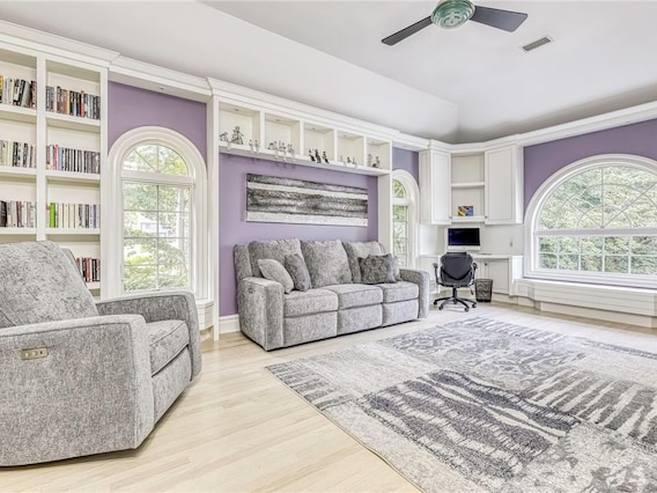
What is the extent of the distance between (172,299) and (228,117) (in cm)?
237

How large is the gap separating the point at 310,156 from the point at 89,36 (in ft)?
7.43

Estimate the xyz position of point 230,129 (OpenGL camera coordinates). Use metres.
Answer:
(-1.10, 1.33, -3.98)

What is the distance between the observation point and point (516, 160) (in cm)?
528

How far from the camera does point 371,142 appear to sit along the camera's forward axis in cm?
500

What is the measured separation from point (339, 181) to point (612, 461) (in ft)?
12.9

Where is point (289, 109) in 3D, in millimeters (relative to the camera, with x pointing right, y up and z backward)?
(-443, 1597, -4067)

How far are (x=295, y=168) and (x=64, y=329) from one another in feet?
10.6

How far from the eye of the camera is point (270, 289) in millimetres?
3162

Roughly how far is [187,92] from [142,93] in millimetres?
416

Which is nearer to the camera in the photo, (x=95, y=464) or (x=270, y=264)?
(x=95, y=464)

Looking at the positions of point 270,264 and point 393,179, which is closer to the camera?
point 270,264

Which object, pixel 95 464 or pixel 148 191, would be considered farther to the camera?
pixel 148 191

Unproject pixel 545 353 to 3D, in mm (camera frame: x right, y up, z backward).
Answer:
(1947, -959, -3024)

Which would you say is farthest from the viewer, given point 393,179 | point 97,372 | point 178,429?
point 393,179

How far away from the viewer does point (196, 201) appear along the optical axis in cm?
380

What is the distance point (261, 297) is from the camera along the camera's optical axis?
10.6 ft

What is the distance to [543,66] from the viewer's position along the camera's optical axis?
4.08 metres

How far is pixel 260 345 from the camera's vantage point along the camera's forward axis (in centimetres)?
333

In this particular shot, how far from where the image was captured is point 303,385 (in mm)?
2438

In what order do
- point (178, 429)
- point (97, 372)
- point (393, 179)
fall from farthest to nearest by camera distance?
point (393, 179) → point (178, 429) → point (97, 372)

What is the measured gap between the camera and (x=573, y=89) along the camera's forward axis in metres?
4.33

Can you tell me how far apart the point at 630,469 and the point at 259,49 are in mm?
4179
